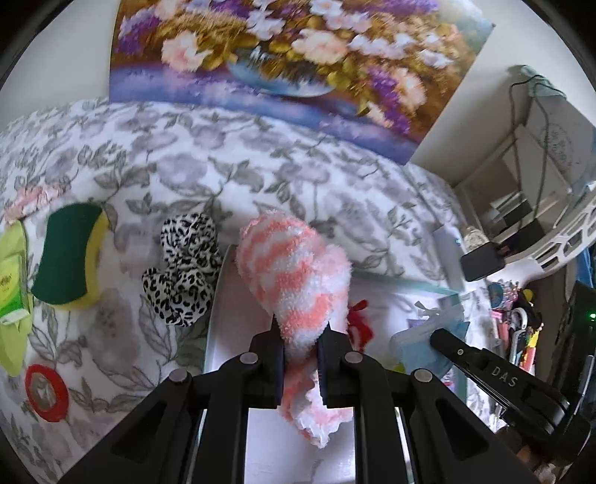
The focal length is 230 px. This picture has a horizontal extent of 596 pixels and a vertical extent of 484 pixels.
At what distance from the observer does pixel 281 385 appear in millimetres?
71

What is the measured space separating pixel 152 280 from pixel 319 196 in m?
0.209

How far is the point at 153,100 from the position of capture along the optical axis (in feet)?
0.859

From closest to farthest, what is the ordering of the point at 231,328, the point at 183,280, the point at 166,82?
the point at 183,280 → the point at 231,328 → the point at 166,82

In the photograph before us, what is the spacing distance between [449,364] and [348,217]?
20.3 cm

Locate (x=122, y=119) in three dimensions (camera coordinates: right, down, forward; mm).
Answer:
(-271, -212, 229)

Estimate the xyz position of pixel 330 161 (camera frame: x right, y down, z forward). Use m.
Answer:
(0.049, -0.141, 0.317)

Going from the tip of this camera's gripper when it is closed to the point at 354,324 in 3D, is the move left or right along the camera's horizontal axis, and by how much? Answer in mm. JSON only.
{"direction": "right", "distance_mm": 50}

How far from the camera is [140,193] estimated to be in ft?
0.647

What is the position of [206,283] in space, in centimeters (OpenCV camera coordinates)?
(-6.5, 2.0, 15.5)

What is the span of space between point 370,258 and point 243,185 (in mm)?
169

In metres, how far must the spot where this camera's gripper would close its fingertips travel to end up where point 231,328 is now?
0.072

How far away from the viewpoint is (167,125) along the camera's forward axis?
0.819ft

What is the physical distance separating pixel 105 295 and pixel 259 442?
7.15 inches

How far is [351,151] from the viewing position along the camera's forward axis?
35.2 centimetres

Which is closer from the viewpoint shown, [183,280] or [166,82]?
[183,280]

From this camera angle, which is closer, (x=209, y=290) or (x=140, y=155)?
(x=209, y=290)

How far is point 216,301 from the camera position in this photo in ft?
0.522

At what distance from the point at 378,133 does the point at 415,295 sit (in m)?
0.281

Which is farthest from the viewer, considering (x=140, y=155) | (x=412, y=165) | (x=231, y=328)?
(x=412, y=165)

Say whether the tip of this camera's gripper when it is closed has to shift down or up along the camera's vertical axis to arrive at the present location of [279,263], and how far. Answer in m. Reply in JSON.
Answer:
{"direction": "up", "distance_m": 0.031}

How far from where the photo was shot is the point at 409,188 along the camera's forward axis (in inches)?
14.57

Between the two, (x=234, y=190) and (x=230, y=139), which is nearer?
(x=234, y=190)

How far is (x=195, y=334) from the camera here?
0.165 m

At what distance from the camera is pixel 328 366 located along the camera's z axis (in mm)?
77

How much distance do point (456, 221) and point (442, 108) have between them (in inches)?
9.31

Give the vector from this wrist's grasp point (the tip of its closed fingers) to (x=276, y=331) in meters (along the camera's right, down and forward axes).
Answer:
(-0.009, -0.001, -0.031)
